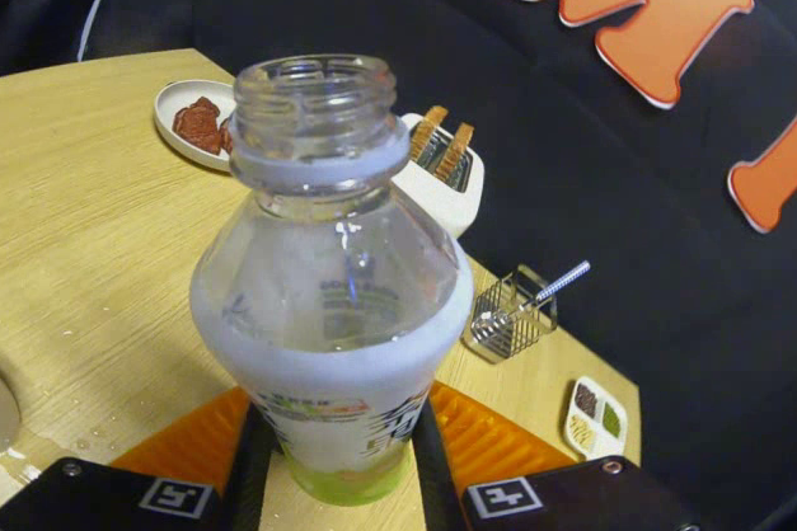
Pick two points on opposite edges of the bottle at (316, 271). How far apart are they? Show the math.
True span ≈ 5.8 cm
Edge pixels: (209, 248), (469, 306)
Apparent span = √((469 - 209)² + (306 - 248)²) = 266 px
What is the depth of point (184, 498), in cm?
6.4
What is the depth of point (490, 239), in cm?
62.5
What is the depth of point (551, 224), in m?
0.566
